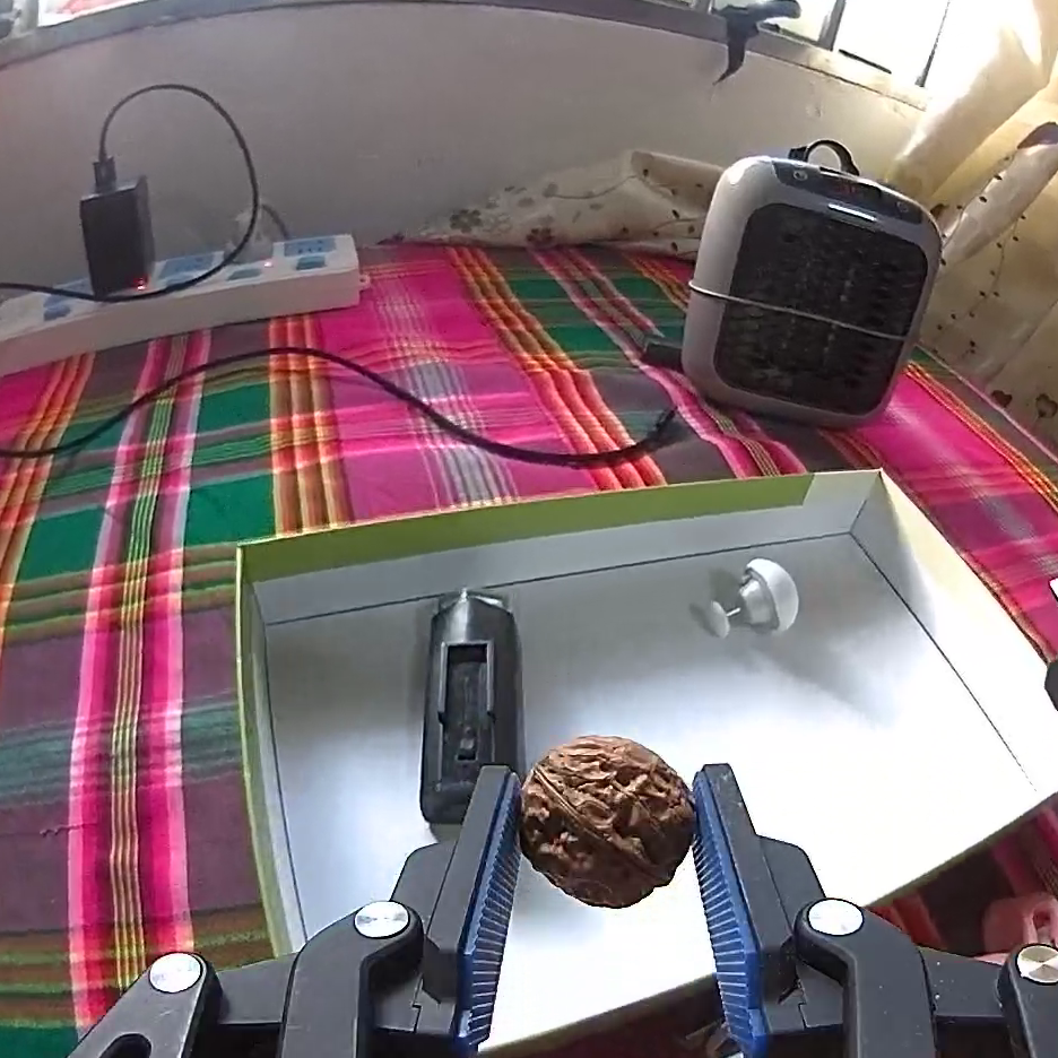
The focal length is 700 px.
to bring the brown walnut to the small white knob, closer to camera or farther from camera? farther
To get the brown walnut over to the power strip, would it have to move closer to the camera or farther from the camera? farther
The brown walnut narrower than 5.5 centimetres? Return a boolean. true
